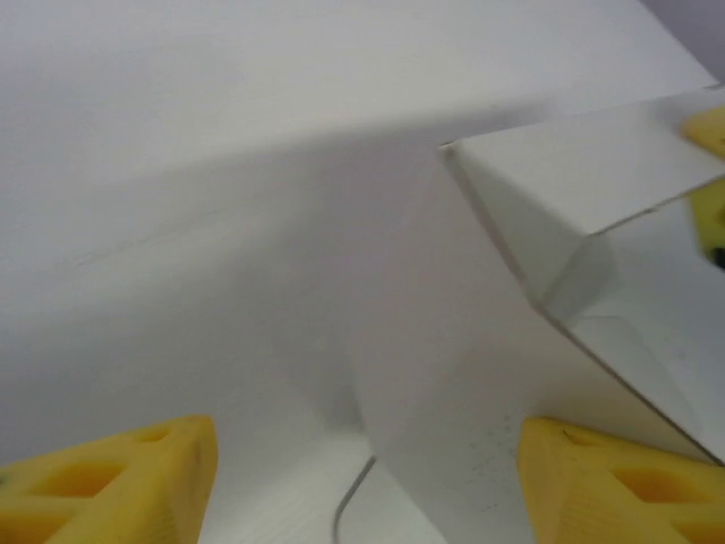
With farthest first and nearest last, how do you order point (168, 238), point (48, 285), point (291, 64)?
1. point (291, 64)
2. point (168, 238)
3. point (48, 285)

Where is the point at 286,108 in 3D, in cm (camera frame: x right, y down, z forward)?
(-4.0, -8.9, 24.0)

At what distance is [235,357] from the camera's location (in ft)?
0.57

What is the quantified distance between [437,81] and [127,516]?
11.75 inches

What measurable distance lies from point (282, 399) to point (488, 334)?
10.4cm

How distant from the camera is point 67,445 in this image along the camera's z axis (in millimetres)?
144

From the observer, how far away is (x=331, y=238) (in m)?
0.21

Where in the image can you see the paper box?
(545, 181)

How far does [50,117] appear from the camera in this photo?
0.19 meters

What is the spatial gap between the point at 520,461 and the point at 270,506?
0.336 feet

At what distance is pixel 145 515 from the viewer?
66mm

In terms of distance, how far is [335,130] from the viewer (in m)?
0.24

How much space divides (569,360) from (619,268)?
0.23 metres

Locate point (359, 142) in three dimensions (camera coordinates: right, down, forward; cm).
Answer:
(0.0, -7.2, 24.8)

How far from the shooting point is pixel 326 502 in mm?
164

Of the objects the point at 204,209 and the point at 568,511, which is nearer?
the point at 568,511

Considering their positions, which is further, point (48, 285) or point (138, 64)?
point (138, 64)

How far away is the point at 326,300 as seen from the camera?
20.0 centimetres
